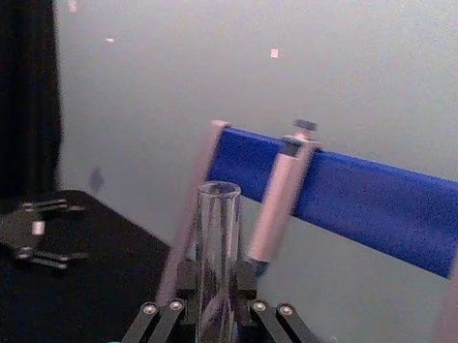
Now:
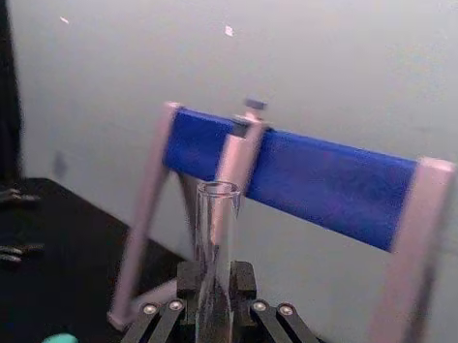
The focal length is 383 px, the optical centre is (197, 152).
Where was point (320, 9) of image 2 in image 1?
[368, 34]
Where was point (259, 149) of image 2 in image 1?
[308, 169]
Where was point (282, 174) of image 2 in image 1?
[330, 194]
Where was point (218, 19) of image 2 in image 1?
[263, 42]
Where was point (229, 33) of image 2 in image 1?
[276, 56]
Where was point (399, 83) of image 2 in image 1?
[448, 108]
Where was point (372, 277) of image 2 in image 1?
[417, 303]
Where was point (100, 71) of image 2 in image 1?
[142, 89]
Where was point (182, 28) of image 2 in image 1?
[226, 50]
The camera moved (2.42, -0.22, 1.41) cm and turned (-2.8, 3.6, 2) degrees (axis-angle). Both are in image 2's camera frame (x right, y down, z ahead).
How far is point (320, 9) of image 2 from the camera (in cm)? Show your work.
Same point in image 1: (368, 34)
Lens distortion: small
Without the rotation = (368, 34) rotated by (2.8, -3.6, -2) degrees = (338, 11)
Shift in x = 338 − 320 = 18 px
Pixels from centre = 338 − 197 = 141 px
Depth = (focal length × move right − pixels from centre × move ahead) ÷ shift = (383 × 2.42 − 141 × 1.41) ÷ 18 = (926.86 − 198.81) ÷ 18 = 728.05 ÷ 18 = 40.4 cm
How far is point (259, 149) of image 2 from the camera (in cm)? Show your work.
Same point in image 1: (308, 169)
Lens distortion: small
Without the rotation = (308, 169) rotated by (2.8, -3.6, -2) degrees = (282, 147)
Shift in x = 282 − 259 = 23 px
Pixels from centre = 282 − 197 = 85 px
Depth = (focal length × move right − pixels from centre × move ahead) ÷ shift = (383 × 2.42 − 85 × 1.41) ÷ 23 = (926.86 − 119.85) ÷ 23 = 807.01 ÷ 23 = 35.1 cm
